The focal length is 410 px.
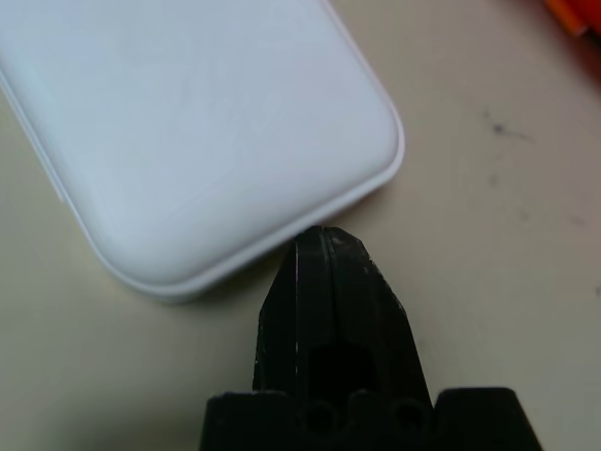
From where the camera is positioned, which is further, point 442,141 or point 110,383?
point 442,141

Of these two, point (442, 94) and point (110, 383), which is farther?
point (442, 94)

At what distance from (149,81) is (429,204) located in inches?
3.87

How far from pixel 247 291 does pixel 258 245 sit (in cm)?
2.2

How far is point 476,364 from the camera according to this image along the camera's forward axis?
13.2 cm

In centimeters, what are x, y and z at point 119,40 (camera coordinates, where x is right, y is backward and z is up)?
(-4.4, -9.5, 4.4)

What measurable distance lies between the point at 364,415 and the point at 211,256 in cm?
4.8

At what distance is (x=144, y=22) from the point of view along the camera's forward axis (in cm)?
9.7

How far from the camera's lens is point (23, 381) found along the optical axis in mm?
93

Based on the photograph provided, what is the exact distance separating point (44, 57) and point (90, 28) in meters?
0.01

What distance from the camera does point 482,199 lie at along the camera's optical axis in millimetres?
151

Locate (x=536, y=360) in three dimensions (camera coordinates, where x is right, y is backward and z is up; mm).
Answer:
(80, -140, -46)

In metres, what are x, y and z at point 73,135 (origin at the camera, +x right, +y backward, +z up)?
(-0.051, -0.089, 0.020)

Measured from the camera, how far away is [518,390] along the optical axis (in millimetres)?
135

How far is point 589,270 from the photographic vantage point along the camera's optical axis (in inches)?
6.19

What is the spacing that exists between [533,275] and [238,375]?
0.364 feet

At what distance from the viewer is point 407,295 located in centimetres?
13.1

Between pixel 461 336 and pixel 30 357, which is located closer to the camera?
pixel 30 357

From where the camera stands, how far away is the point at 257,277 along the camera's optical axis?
0.371 ft

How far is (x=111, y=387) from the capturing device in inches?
3.88

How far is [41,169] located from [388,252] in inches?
4.10
